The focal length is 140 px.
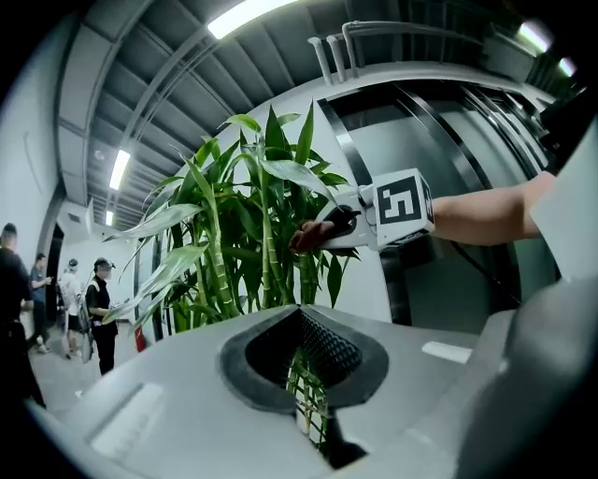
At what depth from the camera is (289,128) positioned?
102.7cm

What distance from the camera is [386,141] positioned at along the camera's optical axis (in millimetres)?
748

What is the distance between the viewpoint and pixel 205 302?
264 mm

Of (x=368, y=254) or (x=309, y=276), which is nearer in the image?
(x=309, y=276)

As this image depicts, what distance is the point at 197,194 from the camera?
11.76 inches

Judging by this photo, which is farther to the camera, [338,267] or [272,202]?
[338,267]

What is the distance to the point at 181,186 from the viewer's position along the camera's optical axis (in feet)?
0.896

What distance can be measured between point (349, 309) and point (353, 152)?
829 mm

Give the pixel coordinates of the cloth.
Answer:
[313,235]

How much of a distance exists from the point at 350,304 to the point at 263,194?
1.920ft

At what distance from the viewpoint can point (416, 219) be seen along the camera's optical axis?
122 mm

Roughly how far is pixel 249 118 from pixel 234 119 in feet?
0.162

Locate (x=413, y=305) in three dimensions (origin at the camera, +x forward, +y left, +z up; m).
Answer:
(0.516, -0.534, -0.321)

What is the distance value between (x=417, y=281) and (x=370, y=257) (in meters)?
0.278

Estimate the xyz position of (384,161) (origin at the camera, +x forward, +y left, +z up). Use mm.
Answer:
(730, -524, 464)

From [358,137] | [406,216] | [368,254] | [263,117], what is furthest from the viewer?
[263,117]

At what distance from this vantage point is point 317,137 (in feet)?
2.823

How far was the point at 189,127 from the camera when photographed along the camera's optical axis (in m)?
1.452
